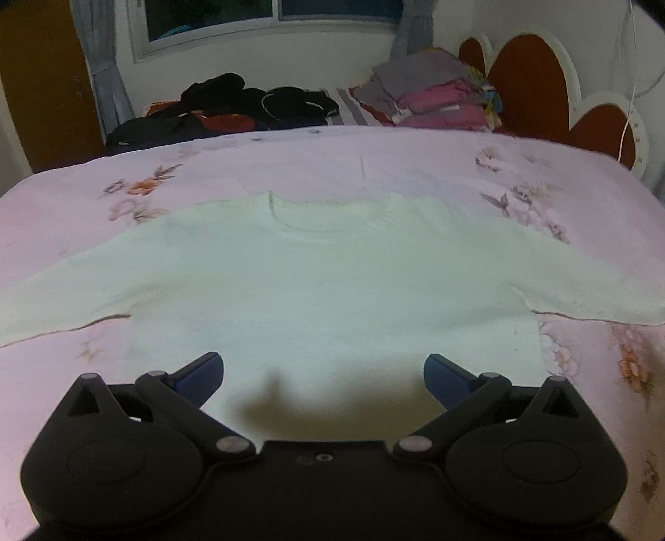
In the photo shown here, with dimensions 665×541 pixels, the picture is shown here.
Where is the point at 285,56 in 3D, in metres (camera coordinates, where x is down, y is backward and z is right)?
(-1.357, -1.485, -0.247)

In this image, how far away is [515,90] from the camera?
1.091 m

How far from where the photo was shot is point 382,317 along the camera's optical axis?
26.1 centimetres

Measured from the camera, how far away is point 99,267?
29.7 centimetres

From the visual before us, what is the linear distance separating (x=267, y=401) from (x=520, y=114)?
1.604m

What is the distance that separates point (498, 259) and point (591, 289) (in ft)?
0.498

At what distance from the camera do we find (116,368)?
0.219m

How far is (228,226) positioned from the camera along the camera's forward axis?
13.23 inches

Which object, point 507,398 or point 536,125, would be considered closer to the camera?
point 507,398

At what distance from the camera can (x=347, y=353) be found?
0.782 ft

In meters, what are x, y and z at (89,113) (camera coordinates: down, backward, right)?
(-1.105, -1.343, -1.547)

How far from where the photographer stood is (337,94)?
155.0 cm

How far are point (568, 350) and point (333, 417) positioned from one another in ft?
0.798

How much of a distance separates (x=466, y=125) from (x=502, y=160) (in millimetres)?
862

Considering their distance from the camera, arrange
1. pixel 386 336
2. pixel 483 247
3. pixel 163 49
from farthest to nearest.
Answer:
pixel 163 49 > pixel 483 247 > pixel 386 336

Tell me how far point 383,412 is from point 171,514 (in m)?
0.191

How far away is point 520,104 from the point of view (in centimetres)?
109.2

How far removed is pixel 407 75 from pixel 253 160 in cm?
131.3

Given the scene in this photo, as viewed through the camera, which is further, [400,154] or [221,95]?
[221,95]

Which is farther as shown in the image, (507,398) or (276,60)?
(276,60)

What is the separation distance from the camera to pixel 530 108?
1.041m

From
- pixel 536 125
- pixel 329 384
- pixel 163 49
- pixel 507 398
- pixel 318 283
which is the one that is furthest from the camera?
pixel 163 49

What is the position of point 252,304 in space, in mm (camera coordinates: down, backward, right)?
(19, -267, -65)
